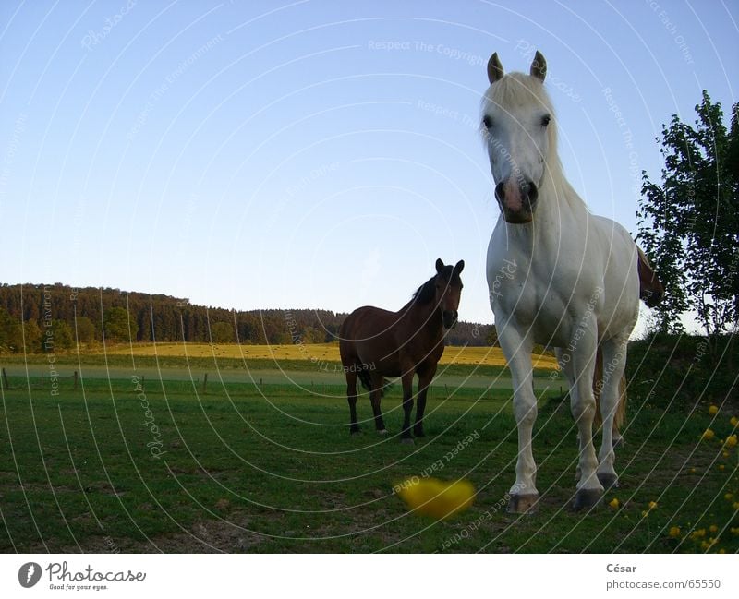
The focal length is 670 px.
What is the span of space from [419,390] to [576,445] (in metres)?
2.96

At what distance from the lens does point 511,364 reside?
19.5 ft

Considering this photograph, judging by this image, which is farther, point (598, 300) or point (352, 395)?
point (352, 395)

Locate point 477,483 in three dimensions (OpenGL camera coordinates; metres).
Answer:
(1.15, -1.96, -7.11)

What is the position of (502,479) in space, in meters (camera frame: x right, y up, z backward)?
(1.46, -1.97, -7.30)

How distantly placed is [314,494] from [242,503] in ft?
2.57

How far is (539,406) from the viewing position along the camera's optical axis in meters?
14.3

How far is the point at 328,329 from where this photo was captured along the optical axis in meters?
16.0

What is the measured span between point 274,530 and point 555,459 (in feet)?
15.0

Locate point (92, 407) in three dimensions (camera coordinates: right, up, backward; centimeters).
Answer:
(-728, -284, -1755)

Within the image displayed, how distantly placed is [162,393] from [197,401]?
5.63 m

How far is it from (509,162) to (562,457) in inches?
201

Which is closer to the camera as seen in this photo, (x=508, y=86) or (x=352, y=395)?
(x=508, y=86)

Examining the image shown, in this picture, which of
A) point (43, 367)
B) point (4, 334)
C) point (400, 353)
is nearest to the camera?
point (400, 353)

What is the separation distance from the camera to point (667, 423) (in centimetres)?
1112

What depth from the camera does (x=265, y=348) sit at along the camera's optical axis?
31672 millimetres

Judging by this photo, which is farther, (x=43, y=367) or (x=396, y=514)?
(x=43, y=367)

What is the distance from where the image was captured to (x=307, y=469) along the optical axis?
27.1 ft

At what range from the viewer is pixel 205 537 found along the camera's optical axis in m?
5.18

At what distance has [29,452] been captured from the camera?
9.33 meters

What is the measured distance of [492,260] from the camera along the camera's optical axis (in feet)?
20.0

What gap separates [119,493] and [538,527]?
406 cm

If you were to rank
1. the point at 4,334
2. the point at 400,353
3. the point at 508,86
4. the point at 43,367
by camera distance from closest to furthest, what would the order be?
1. the point at 508,86
2. the point at 400,353
3. the point at 4,334
4. the point at 43,367
